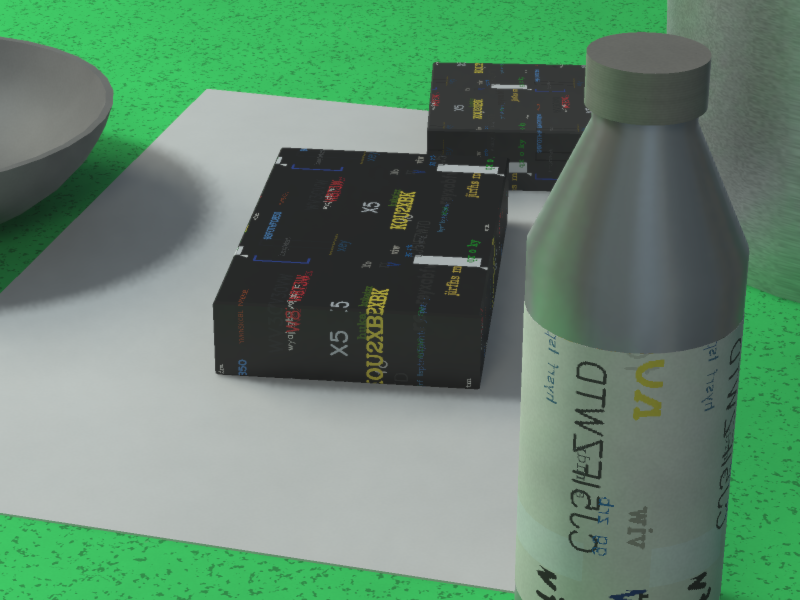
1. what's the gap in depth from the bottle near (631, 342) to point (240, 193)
338 mm
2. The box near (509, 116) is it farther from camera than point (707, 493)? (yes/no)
yes
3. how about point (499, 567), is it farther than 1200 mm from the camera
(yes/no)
no
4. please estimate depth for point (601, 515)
529 mm
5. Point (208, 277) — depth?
774 mm
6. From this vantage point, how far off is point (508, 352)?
721 mm
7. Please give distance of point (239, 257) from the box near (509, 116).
172 mm
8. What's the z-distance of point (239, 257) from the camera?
724 mm
